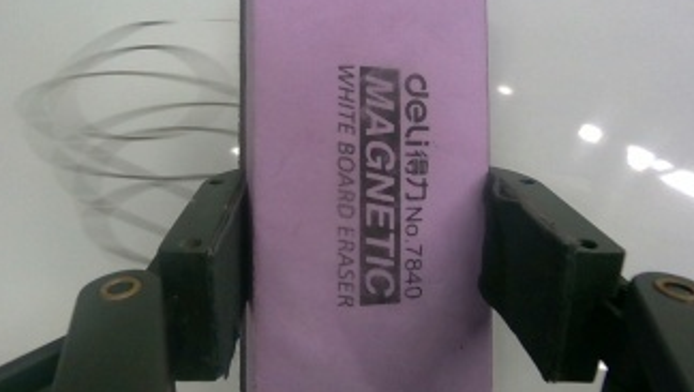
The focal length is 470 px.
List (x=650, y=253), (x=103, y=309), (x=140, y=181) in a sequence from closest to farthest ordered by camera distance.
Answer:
(x=103, y=309)
(x=650, y=253)
(x=140, y=181)

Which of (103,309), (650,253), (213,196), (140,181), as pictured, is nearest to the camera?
(103,309)

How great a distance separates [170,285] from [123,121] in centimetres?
9.7

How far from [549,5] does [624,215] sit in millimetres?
55

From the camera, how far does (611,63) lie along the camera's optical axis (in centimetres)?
11.4

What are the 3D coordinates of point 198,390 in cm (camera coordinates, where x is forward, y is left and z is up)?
(13.2, 4.2, -5.5)

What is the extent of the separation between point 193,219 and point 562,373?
0.210 feet

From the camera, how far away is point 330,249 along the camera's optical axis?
8.8 cm

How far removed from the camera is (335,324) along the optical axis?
8.8 centimetres

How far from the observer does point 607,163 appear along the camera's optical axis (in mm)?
114

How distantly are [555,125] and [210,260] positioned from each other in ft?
0.298

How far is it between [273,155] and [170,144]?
2.74 inches

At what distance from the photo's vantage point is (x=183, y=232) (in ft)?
0.238

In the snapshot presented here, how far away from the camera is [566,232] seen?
0.074m

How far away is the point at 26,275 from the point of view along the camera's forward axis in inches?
5.98

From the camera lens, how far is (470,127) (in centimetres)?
9.3

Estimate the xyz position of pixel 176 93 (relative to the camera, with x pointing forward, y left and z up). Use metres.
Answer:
(0.141, 0.053, 0.032)

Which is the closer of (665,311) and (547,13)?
(665,311)

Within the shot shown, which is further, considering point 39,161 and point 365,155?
point 39,161

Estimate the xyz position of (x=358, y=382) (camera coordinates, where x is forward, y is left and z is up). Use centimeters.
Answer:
(8.9, -0.2, -3.5)

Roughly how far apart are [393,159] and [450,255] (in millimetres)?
22

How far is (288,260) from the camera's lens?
0.086 m

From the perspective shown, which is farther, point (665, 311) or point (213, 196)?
point (213, 196)
